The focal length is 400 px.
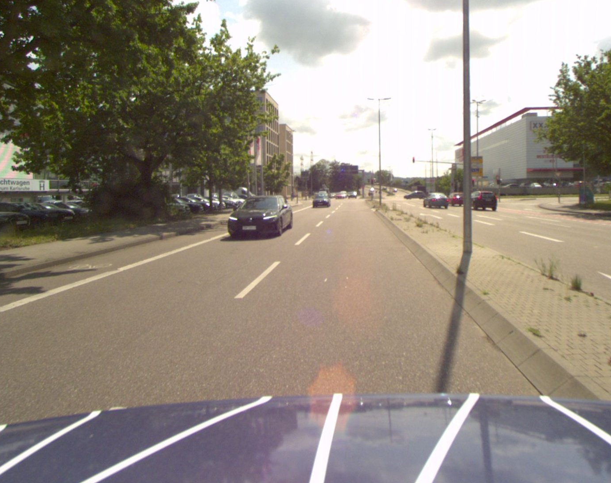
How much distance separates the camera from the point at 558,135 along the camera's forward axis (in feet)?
106

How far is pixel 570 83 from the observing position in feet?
94.6

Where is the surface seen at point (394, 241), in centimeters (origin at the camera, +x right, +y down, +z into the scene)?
(281, -4, 1243)

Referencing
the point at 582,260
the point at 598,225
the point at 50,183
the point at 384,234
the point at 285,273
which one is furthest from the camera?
the point at 50,183

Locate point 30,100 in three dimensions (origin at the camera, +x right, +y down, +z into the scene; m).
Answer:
(-7.55, -3.94, 11.45)

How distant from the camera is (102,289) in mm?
7983

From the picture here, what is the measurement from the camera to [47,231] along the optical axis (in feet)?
51.7

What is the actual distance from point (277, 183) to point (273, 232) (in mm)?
40566

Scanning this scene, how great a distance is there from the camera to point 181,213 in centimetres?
2481

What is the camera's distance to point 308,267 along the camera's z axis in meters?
9.00

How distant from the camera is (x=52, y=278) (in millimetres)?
9138

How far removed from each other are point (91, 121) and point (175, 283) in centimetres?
1136

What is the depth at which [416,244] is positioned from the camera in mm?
10380

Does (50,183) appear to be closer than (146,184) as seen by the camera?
No

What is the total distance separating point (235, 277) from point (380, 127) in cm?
3149

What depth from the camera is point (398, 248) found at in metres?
11.0

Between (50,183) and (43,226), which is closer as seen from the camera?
(43,226)

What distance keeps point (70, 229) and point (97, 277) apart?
8967 mm

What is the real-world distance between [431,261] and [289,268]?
3069 millimetres

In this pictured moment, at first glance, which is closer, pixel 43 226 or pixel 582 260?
pixel 582 260

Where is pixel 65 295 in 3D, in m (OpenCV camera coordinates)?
(-4.14, 0.88, 7.59)

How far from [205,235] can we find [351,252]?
8064 millimetres

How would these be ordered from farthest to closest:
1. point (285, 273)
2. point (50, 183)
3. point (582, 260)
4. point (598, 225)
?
point (50, 183) > point (598, 225) > point (582, 260) > point (285, 273)
